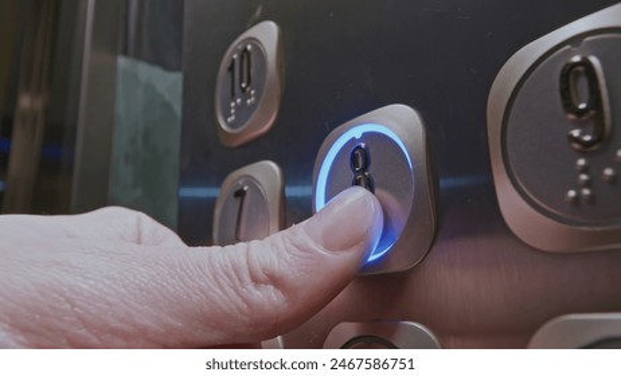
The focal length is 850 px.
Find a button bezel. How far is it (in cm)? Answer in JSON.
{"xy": [420, 191], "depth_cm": 20.7}
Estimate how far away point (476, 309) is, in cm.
19.7
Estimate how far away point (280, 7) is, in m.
0.258
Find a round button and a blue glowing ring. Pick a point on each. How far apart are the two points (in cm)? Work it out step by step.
Round button: pixel (364, 172), depth ≈ 22.2 cm
Blue glowing ring: pixel (331, 160), depth ≈ 23.4 cm
Gap across the image ≈ 0.9 cm
Depth gap = 23.4 - 22.2 = 1.2 cm
Straight-line distance = sqrt(gap across the image^2 + depth gap^2) = sqrt(0.9^2 + 1.2^2) = 1.5 cm
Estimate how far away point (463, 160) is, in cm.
20.1
